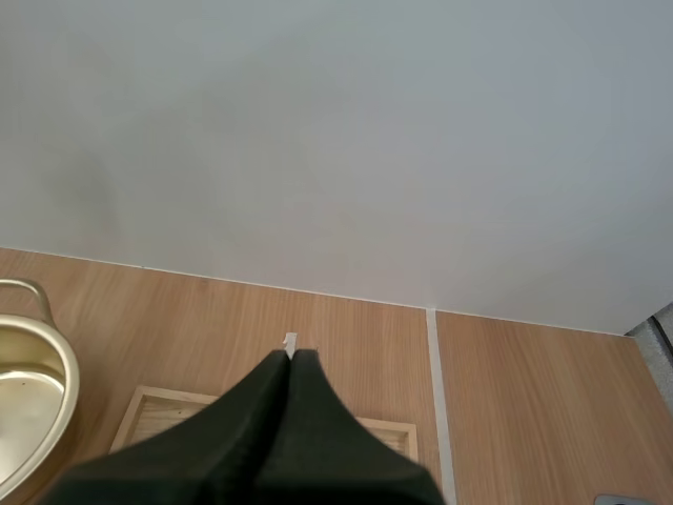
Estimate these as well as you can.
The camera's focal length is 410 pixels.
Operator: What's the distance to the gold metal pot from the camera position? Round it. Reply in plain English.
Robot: In camera coordinates, the gold metal pot has a depth of 15 in.
